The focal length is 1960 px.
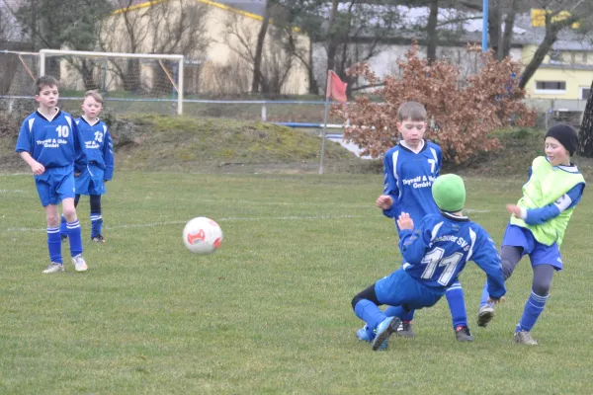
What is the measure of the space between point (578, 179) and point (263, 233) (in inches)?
481

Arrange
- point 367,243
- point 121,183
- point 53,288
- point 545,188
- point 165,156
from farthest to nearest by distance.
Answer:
point 165,156, point 121,183, point 367,243, point 53,288, point 545,188

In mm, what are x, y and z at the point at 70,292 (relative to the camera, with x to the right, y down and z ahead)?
(-1900, 803, 16500)

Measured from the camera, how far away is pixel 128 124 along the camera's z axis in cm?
5228

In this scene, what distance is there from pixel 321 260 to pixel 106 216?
8058 millimetres

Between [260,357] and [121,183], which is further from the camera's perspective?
[121,183]

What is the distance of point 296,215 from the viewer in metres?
30.2

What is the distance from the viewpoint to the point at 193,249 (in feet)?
55.2

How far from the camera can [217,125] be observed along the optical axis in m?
53.8

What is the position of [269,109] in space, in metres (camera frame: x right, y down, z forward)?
(-1.07, -3.49, 77.37)

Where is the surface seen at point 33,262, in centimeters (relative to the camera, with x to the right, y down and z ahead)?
(-268, 66, 1995)

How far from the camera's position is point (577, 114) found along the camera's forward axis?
74375 mm

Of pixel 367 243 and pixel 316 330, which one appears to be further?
pixel 367 243

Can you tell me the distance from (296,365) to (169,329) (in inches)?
88.8

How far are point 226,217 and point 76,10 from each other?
5071cm

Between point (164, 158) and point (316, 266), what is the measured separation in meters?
29.9

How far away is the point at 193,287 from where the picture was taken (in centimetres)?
1744

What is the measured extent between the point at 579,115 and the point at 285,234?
49308mm

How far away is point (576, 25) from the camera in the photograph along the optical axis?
54.8 m

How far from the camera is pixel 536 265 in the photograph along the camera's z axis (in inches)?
531

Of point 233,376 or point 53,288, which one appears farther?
point 53,288

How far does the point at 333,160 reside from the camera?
52.4m

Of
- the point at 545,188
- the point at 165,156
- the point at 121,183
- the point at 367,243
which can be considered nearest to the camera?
the point at 545,188
